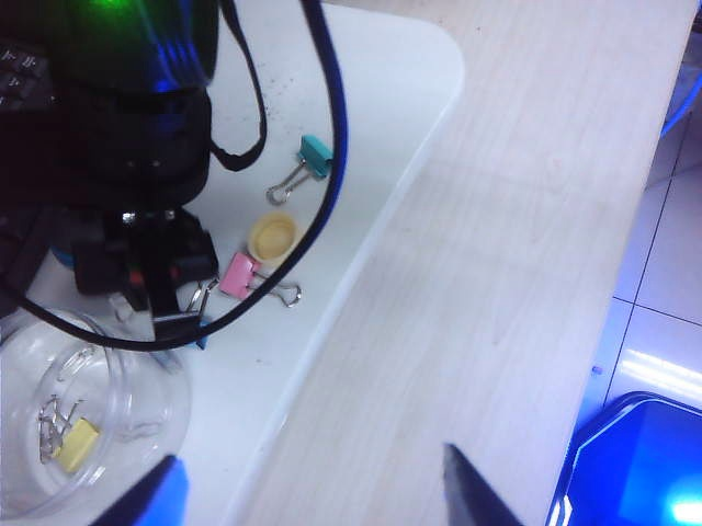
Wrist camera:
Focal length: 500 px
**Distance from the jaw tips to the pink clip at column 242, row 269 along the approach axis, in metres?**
Something like 0.202 metres.

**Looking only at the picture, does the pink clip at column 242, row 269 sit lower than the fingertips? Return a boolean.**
False.

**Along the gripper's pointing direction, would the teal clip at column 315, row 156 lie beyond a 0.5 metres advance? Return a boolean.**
false

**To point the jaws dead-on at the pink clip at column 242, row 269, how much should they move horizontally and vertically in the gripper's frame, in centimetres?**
Move 6.5 centimetres to the left and 7.2 centimetres down.

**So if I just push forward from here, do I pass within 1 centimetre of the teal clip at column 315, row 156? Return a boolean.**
false

